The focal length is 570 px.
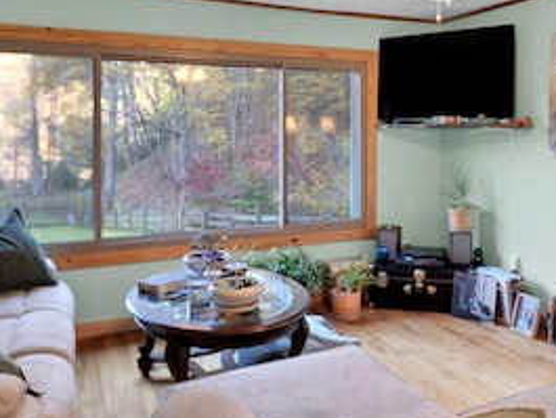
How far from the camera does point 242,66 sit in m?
4.33

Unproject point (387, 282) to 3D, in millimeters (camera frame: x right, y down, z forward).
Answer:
(864, 551, 4434)

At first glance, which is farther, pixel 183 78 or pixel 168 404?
pixel 183 78

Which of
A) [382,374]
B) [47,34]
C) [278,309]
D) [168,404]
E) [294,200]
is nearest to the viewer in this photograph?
[168,404]

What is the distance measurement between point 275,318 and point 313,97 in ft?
7.53

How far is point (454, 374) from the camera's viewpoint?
326 centimetres

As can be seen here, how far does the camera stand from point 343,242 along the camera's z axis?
4695 millimetres

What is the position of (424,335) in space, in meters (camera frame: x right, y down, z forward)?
(1.01, 0.84, 3.89)

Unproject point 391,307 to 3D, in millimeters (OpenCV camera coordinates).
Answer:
(898, 744, 4452)

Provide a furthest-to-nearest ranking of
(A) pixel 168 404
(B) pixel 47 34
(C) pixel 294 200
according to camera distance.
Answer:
(C) pixel 294 200, (B) pixel 47 34, (A) pixel 168 404

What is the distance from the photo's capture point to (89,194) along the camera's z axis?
413cm

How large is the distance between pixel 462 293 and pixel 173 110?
250cm

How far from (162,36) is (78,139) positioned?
2.91ft

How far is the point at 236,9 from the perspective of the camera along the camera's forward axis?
4.16 metres

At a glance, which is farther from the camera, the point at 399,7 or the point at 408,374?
the point at 399,7

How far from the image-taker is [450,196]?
480 centimetres

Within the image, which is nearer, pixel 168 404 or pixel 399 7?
pixel 168 404

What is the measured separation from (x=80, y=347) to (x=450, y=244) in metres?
2.64

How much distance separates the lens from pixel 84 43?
12.8 ft

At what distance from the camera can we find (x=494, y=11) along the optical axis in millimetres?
4063

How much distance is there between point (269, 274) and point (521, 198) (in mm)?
1907

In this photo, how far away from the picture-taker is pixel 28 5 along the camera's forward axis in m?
3.77

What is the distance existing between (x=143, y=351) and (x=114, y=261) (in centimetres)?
91
